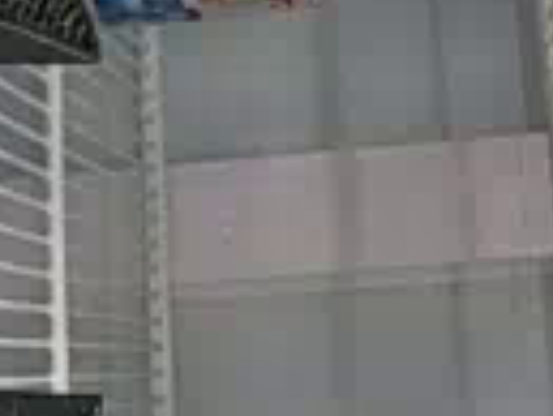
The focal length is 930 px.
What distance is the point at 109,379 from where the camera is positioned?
0.635 metres

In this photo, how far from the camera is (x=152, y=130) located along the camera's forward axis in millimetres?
662

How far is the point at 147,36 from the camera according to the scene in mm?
669

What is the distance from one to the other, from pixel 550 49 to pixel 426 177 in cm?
12.1

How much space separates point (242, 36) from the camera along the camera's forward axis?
681 millimetres

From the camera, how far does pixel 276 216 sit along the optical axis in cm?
63.8

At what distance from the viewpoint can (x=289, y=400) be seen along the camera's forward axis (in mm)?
638

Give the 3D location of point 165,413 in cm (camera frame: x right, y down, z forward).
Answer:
(-7.2, 13.7, 63.1)

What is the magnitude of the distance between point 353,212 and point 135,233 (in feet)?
0.492

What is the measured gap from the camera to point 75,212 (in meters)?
0.655

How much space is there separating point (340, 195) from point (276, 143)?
0.217 ft

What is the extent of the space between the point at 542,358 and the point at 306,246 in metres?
0.176

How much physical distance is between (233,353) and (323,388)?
0.217 ft

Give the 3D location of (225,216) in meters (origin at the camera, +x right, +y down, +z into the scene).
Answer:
(-0.033, 0.006, 0.645)

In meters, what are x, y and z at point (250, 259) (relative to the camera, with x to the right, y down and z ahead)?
(-0.015, 0.035, 0.637)

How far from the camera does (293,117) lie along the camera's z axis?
26.21 inches

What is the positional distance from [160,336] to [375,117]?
210 millimetres

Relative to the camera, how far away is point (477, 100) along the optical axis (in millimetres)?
640
